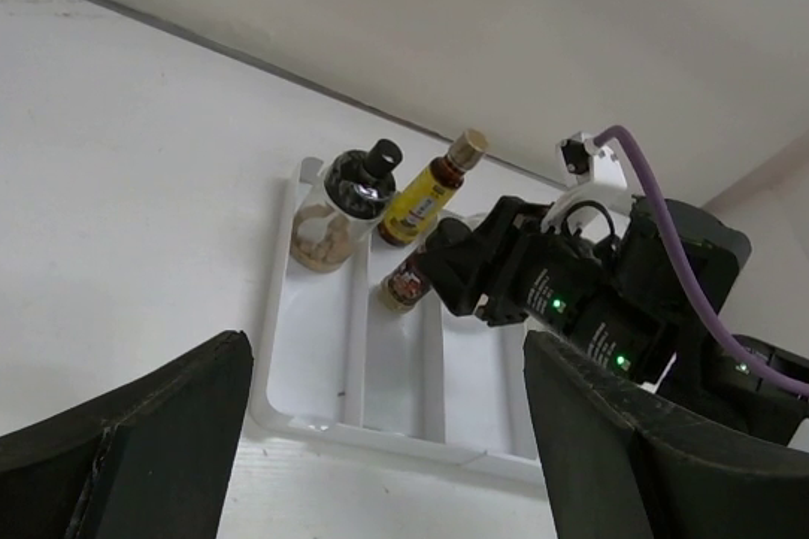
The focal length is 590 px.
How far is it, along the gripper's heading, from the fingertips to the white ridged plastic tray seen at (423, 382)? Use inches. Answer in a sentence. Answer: Projected onto the approach axis, the distance from the fingertips to the white ridged plastic tray seen at (423, 382) comes to 7.3 inches.
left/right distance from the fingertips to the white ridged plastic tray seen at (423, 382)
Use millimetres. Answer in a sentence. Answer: The sideways correction needed to align the end effector with the white ridged plastic tray seen at (423, 382) is 20 millimetres to the right.
